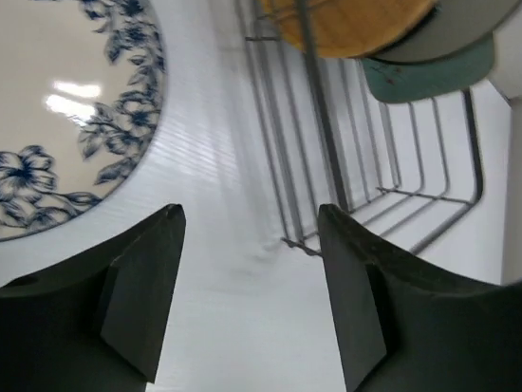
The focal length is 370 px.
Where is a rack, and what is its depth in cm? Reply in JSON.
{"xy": [373, 158], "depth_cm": 46.7}
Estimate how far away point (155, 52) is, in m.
0.27
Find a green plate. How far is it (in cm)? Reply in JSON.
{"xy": [392, 83], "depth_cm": 39.7}
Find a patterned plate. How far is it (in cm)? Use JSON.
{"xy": [62, 47], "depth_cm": 23.9}
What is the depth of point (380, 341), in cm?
7.1
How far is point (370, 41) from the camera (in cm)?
29.5
